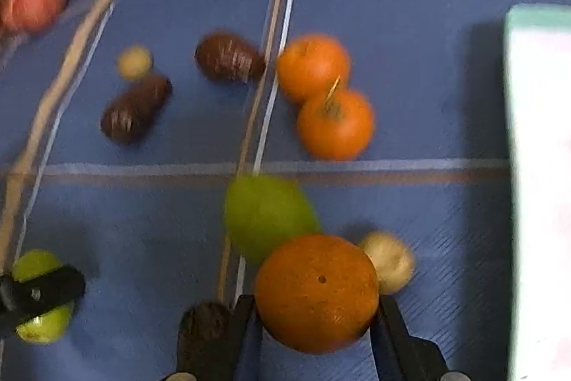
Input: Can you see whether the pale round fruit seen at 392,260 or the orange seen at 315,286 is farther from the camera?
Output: the pale round fruit
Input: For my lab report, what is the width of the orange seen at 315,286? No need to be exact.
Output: approximately 3 centimeters
